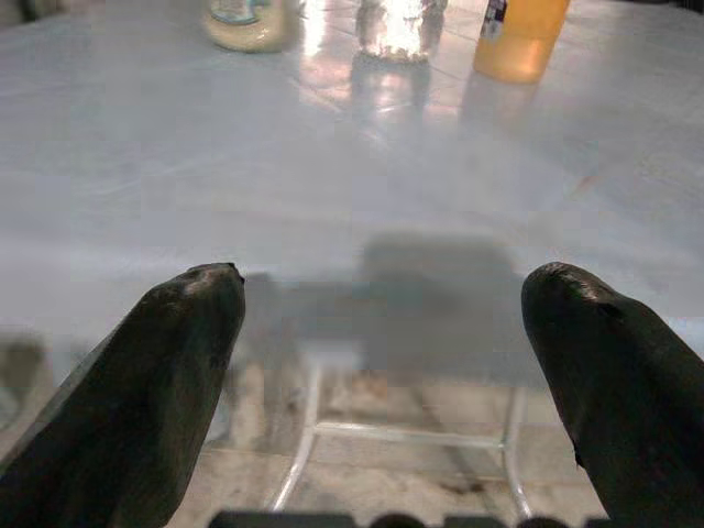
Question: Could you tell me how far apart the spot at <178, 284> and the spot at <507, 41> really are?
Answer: 11.1 inches

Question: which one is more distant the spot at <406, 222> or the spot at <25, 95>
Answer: the spot at <25, 95>

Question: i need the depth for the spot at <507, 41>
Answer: 11.3 inches

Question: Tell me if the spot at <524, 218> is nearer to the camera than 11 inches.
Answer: yep

